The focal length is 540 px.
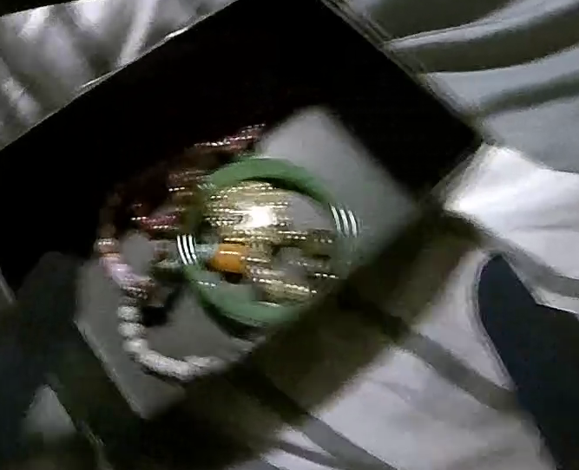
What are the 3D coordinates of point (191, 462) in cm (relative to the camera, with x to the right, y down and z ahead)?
(-3.7, 9.1, 19.5)

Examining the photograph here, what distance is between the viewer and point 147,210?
24.2cm

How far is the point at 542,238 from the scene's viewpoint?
0.699ft

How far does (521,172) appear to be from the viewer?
0.23 m

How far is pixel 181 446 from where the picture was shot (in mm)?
202

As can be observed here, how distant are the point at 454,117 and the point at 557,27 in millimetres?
108

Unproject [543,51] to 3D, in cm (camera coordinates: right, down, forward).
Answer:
(13.3, -8.9, 24.3)

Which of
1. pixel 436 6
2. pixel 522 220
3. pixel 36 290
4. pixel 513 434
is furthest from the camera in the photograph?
pixel 436 6

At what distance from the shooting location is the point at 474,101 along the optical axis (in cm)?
24.8

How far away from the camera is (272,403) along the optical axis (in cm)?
21.1

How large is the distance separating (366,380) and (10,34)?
20.4 cm

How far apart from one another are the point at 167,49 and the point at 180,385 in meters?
0.14

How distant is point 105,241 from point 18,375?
0.492 ft

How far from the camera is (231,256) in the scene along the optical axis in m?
0.23

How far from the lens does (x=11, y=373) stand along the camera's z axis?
8.9 centimetres

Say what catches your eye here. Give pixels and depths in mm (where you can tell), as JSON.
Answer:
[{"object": "box", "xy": [246, 70], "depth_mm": 241}, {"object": "bangle", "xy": [269, 311]}]

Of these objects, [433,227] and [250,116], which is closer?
[433,227]

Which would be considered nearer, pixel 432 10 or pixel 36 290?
pixel 36 290
